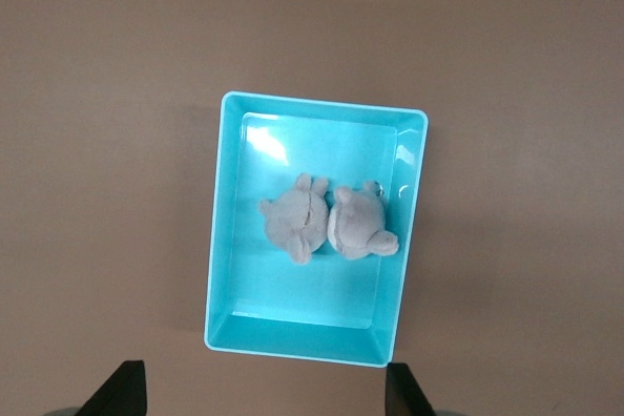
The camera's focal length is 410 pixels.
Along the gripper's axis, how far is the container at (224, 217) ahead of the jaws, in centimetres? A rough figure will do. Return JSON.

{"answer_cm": 38}

